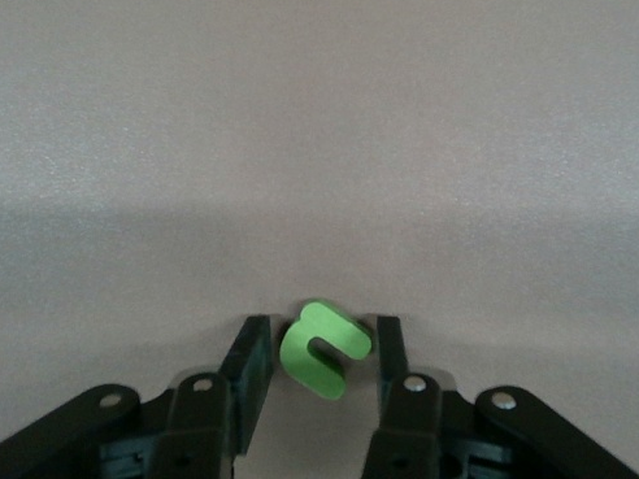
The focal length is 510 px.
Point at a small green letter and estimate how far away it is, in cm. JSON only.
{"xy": [314, 369], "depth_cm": 15.0}
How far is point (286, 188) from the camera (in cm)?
16.2
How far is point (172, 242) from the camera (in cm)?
15.9
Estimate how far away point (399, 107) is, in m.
0.165
